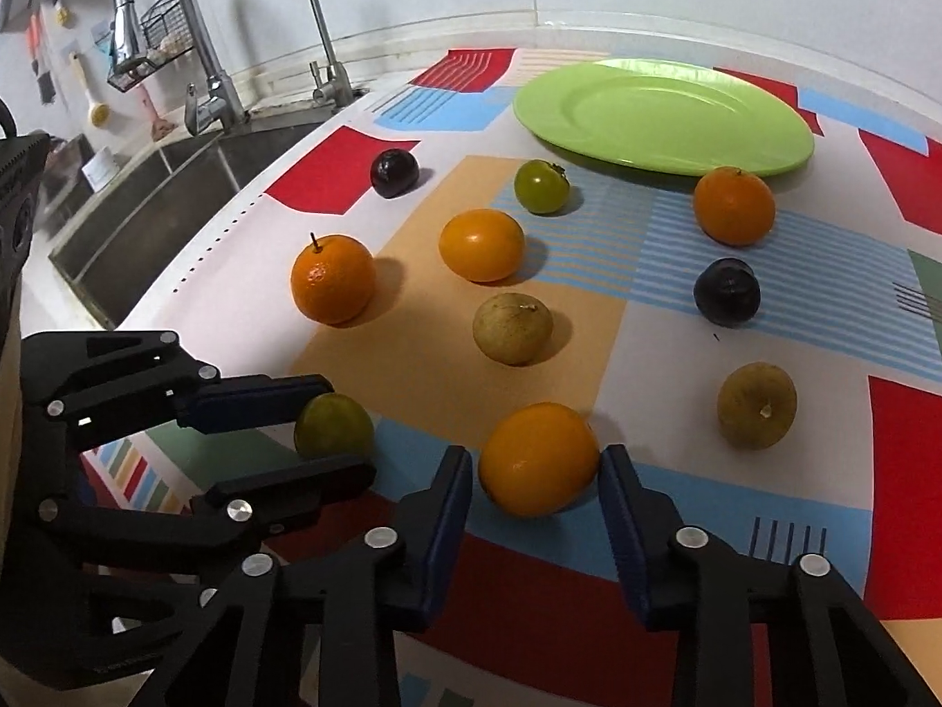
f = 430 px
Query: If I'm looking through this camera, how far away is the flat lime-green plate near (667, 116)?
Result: In this image, the depth of the flat lime-green plate near (667, 116) is roughly 27.1 centimeters.
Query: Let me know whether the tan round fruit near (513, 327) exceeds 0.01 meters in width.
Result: yes
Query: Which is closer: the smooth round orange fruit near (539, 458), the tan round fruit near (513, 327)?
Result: In the comparison between the smooth round orange fruit near (539, 458) and the tan round fruit near (513, 327), the closer to the camera is the smooth round orange fruit.
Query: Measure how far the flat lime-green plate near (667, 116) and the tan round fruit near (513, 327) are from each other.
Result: In the real scene, the flat lime-green plate near (667, 116) and the tan round fruit near (513, 327) are separated by 23.1 centimeters, point to point.
